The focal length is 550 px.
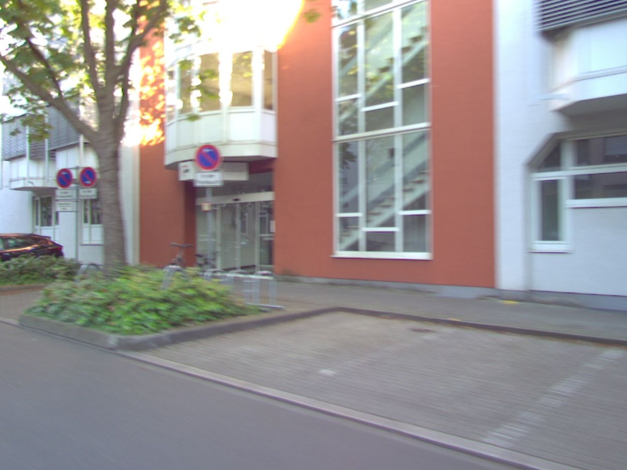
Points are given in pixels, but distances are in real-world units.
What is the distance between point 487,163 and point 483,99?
4.15 feet

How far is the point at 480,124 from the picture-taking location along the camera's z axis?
11.0 meters

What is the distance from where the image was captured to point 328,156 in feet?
44.8

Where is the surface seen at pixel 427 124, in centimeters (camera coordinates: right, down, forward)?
(250, -235, 1190)

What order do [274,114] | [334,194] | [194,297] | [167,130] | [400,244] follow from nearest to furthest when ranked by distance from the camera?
[194,297]
[400,244]
[334,194]
[274,114]
[167,130]

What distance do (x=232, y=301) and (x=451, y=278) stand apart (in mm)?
4847

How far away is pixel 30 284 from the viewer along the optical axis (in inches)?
585

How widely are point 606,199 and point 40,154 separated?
827 inches

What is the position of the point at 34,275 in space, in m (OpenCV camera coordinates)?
(-7.68, 1.07, 15.10)

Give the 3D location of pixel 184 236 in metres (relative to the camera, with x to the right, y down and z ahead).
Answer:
(-4.18, 0.06, 17.74)

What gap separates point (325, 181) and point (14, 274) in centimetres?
890

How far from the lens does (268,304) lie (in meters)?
10.7

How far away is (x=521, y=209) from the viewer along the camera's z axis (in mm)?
10231

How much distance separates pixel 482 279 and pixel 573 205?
8.55ft

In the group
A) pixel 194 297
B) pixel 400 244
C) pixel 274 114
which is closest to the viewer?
pixel 194 297

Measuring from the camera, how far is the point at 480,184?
36.1 ft

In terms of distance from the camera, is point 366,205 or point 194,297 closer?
point 194,297

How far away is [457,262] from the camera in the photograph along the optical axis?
11375mm

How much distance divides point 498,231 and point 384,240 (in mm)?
4056

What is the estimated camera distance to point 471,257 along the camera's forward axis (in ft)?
36.7

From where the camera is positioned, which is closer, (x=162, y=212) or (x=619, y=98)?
(x=619, y=98)

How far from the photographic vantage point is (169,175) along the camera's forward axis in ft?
60.0

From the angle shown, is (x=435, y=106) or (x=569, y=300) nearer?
(x=569, y=300)
